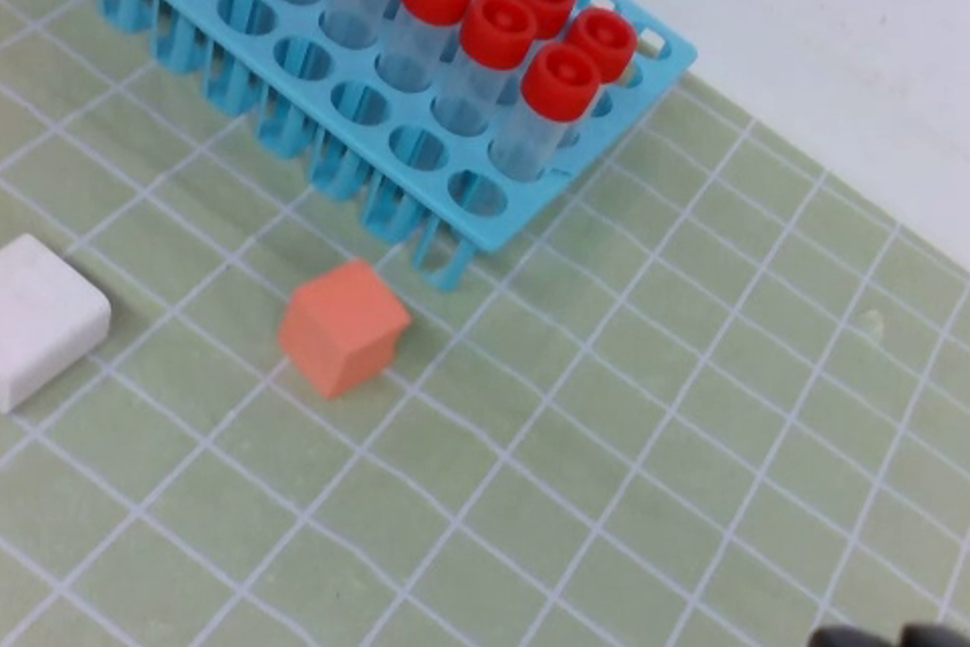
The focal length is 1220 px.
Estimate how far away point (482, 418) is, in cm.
49.8
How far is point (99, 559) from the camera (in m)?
0.42
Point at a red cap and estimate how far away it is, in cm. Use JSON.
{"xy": [499, 29], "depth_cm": 48.7}
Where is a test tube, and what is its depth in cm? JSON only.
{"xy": [561, 79], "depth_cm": 49.0}
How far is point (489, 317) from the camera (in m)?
0.53
